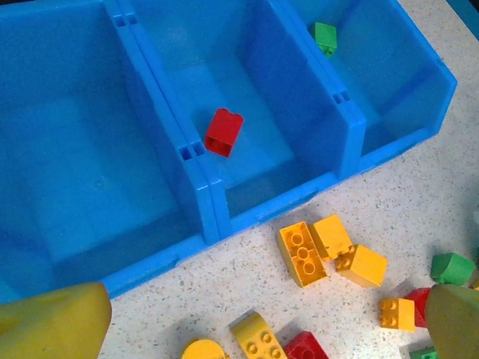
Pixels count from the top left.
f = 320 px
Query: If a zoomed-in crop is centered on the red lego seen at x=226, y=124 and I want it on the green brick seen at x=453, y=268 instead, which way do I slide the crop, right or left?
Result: right
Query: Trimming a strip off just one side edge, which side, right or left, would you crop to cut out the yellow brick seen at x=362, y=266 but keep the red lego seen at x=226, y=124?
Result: right
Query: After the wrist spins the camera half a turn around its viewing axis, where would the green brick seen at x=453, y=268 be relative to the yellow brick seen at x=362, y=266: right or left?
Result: left
